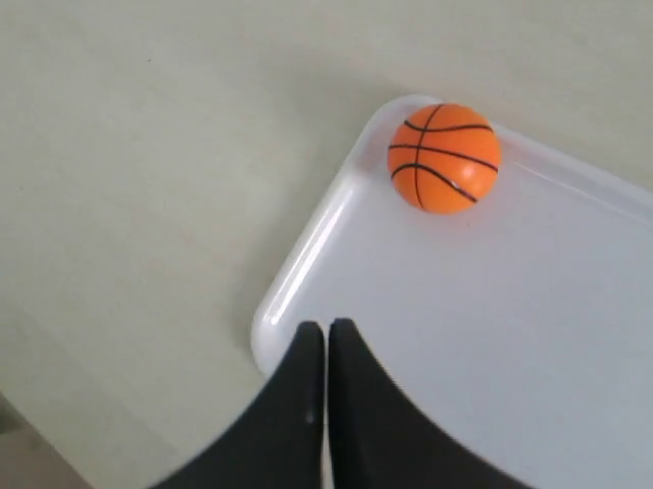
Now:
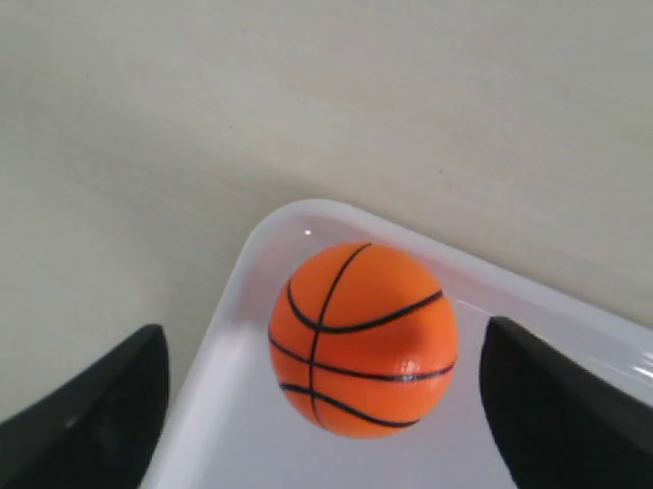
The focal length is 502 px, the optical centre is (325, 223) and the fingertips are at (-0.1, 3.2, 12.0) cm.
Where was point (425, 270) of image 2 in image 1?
[481, 117]
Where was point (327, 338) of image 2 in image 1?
[429, 134]
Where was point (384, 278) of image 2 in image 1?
[460, 113]
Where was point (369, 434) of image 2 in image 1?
[447, 207]
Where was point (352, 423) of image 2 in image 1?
[437, 185]
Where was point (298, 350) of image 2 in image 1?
[410, 143]
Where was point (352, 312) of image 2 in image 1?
[443, 124]
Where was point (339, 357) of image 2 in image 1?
[434, 144]
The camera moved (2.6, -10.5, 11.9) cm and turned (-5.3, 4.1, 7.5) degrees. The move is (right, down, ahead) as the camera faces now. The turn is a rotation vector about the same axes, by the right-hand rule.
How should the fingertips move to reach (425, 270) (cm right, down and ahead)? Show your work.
In image 1: (481, 117)
Lens distortion: small
Without the rotation = (481, 117) rotated by (5.3, -4.1, -7.5) degrees = (428, 52)
Disparity in y = 52 - 270 = -218 px
Pixels from centre = 52 - 223 = -171 px
Depth = (focal length * move down - pixels from centre * move ahead) / disparity = (502 * (-10.5) - (-171) * 11.9) / (-218) = (-5271 - (-2034.9)) / (-218) = -3236.1 / (-218) = 14.8 cm
Right of the camera = (x - centre x) * depth / focal length = (425 - 325) * 14.8 / 502 = 2.9 cm
Down from the camera = (y - centre y) * depth / focal length = (270 - 223) * 14.8 / 502 = 1.4 cm
Offset = (right, down, depth) - fingertips = (2.9, 1.4, 14.8) - (-0.1, 3.2, 12.0) = (3.0, -1.8, 2.8) cm
Between the fingers? no
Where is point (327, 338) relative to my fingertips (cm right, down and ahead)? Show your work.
In image 1: (429, 134)
Lens distortion: small
Without the rotation = (429, 134) rotated by (5.3, -4.1, -7.5) degrees = (378, 76)
Disparity in y = 76 - 338 = -262 px
Pixels from centre = 76 - 223 = -147 px
Depth = (focal length * move down - pixels from centre * move ahead) / disparity = (502 * (-10.5) - (-147) * 11.9) / (-262) = (-5271 - (-1749.3)) / (-262) = -3521.7 / (-262) = 13.4 cm
Right of the camera = (x - centre x) * depth / focal length = (327 - 325) * 13.4 / 502 = 0.1 cm
Down from the camera = (y - centre y) * depth / focal length = (338 - 223) * 13.4 / 502 = 3.1 cm
Offset = (right, down, depth) - fingertips = (0.1, 3.1, 13.4) - (-0.1, 3.2, 12.0) = (0.2, -0.1, 1.4) cm
Between the fingers? maybe
